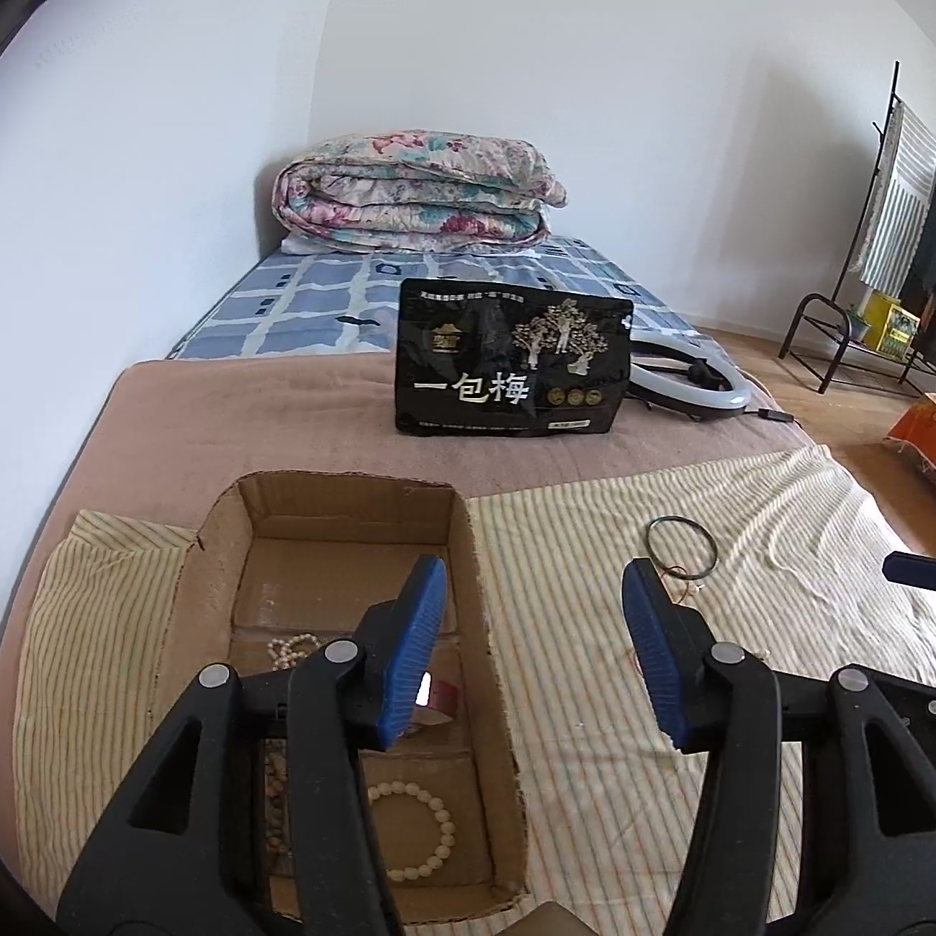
Is the black printed bag @ (x=491, y=358) narrow enough for the robot's fingers, which open to 30 cm? (yes/no)
Answer: Yes.
State which way the cardboard box @ (x=299, y=551) must move sideways for it to be horizontally centred in the photo.
Answer: Right.
In terms of the image's left and right, which way does the cardboard box @ (x=299, y=551) go to reach the black printed bag @ (x=491, y=358)?
Answer: Right.
To land on the cardboard box @ (x=299, y=551), should the black printed bag @ (x=491, y=358) move up or down on screen?
Answer: Down.
